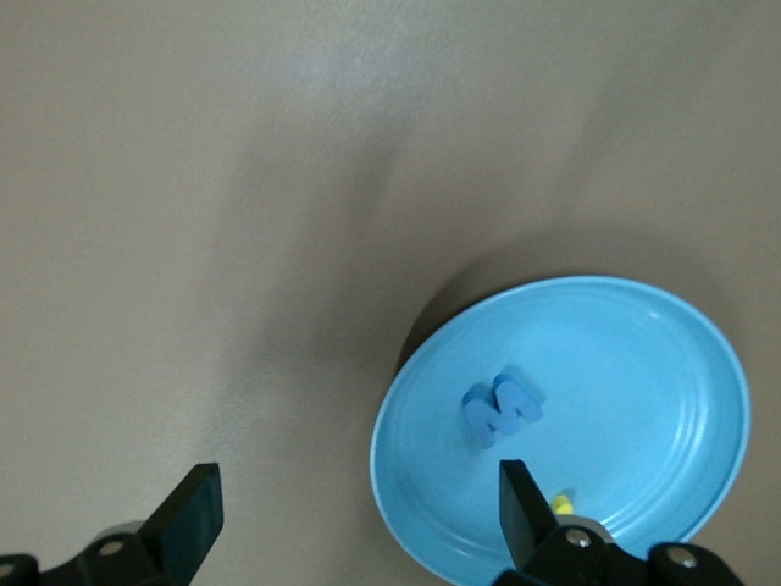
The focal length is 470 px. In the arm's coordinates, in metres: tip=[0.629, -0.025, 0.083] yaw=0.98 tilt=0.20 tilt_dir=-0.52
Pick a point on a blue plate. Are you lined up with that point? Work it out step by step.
Blue plate: at (636, 368)
Where the gripper would land: (368, 355)
Gap right in the image ≈ 0.144 m
Gap up in the image ≈ -0.010 m
Image right, in the arm's axes = (cos(yaw), sin(yaw)) = (cos(0.98), sin(0.98)) = (0.557, 0.830)
Image up, in the arm's axes = (-sin(yaw), cos(yaw)) = (-0.830, 0.557)
Move = gap right · image right + gap up · image up = 0.144 · (0.557, 0.830) + (-0.010) · (-0.830, 0.557) = (0.089, 0.114) m
New position = tip + move = (0.629, -0.025) + (0.089, 0.114) = (0.718, 0.089) m
Distance to move = √(0.089² + 0.114²) = 0.145 m
Lined up (within 0.02 m)? 0.145 ≥ 0.02, so no
